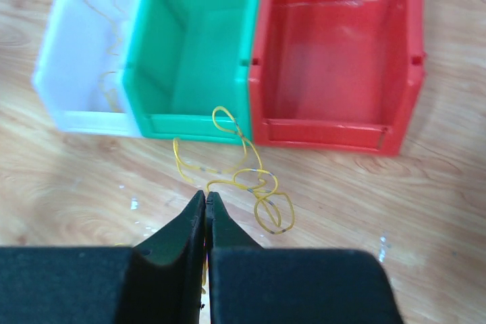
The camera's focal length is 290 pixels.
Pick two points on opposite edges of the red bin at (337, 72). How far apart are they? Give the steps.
Real size: about 11.9 cm
Opposite edges: (250, 77), (423, 77)
Size in pixels = 423 - 250 = 173 px
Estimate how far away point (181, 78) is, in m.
0.346
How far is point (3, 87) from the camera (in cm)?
45.0
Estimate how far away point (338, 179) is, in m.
0.269
